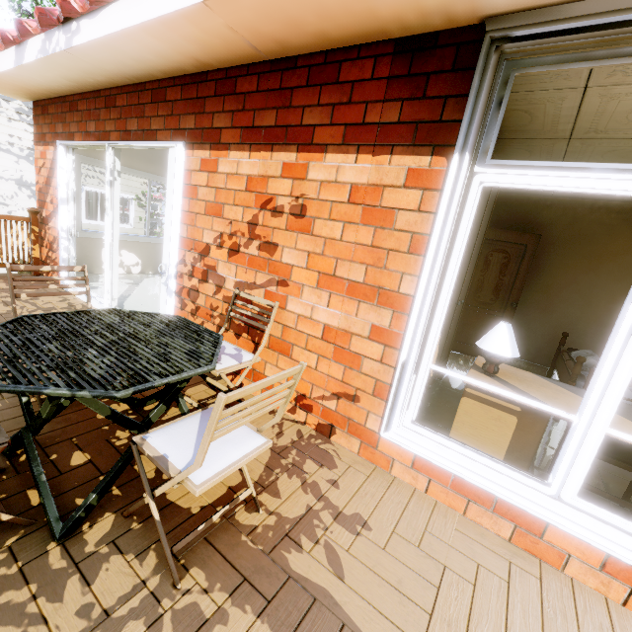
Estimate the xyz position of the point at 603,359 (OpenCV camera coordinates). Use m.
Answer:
(1.42, 0.22, 1.55)

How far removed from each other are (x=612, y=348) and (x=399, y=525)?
1.45 meters

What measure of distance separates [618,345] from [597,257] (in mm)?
4780

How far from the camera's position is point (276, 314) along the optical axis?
2.64 m

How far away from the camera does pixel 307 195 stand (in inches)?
92.1

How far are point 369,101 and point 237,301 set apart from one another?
68.7 inches

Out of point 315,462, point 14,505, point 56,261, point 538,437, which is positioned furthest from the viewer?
point 56,261

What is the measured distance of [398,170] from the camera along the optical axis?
1957mm

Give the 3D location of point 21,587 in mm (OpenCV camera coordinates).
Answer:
(-1148, 1056, 1230)

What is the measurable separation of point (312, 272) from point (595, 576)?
92.9 inches

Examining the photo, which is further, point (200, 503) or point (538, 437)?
point (538, 437)

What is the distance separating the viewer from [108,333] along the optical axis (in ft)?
6.06

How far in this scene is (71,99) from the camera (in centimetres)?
420

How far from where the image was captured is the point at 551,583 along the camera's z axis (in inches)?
64.7

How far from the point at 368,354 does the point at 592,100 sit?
2480 mm

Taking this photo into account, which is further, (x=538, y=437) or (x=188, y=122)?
(x=188, y=122)

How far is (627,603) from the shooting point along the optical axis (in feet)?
5.17

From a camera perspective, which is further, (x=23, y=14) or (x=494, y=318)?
(x=23, y=14)

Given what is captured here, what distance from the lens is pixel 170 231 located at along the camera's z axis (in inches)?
129

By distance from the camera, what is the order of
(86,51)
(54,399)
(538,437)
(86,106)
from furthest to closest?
(86,106)
(86,51)
(538,437)
(54,399)

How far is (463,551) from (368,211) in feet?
6.77

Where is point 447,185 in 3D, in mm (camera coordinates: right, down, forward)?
(748, -742, 1793)

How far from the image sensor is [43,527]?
4.78 ft
